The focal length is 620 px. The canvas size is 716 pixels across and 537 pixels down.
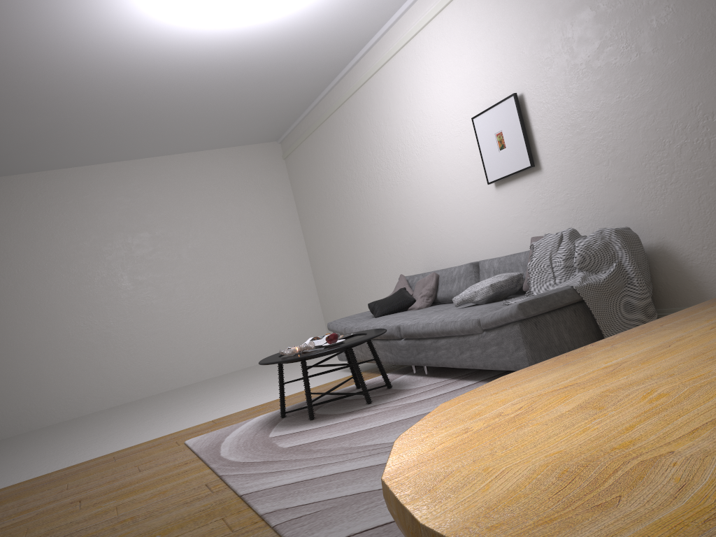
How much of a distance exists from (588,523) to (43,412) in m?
8.91

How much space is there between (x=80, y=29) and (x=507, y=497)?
17.8 ft

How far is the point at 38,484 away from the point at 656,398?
192 inches

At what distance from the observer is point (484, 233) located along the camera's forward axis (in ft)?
18.0

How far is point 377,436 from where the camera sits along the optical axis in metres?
3.26

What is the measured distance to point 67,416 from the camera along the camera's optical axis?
790 centimetres

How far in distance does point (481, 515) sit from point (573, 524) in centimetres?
4

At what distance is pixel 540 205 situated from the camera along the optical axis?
188 inches

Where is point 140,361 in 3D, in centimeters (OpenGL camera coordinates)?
(-327, -124, -834)

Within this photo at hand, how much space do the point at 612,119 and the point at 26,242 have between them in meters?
7.22

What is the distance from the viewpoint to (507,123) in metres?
4.80

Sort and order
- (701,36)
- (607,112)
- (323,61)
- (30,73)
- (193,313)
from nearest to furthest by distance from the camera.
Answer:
(701,36)
(607,112)
(30,73)
(323,61)
(193,313)

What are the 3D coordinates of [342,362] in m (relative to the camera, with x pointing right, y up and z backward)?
(-0.45, -1.03, -6.85)

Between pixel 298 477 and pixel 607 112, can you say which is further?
pixel 607 112

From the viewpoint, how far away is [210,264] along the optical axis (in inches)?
350

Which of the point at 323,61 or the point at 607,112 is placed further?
the point at 323,61

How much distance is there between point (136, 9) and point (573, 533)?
524 cm

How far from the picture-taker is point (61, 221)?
320 inches

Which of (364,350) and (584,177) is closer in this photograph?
(584,177)

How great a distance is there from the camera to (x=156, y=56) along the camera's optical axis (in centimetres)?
552

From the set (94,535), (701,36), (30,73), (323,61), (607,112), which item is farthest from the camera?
(323,61)

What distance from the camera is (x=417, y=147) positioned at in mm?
6132

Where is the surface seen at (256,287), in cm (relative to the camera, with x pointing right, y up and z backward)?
(-187, -26, -914)
